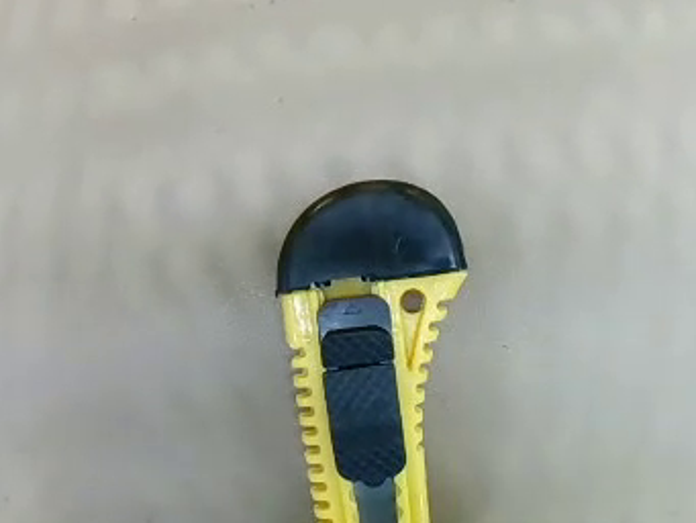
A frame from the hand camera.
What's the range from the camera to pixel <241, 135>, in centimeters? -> 15.1 centimeters
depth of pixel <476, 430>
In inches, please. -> 5.9 inches
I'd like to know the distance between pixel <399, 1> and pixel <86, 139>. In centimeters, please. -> 7.2 centimeters
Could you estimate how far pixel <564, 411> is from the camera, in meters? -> 0.150 meters
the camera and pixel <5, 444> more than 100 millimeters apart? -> Yes
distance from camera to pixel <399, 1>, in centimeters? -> 15.0 centimeters
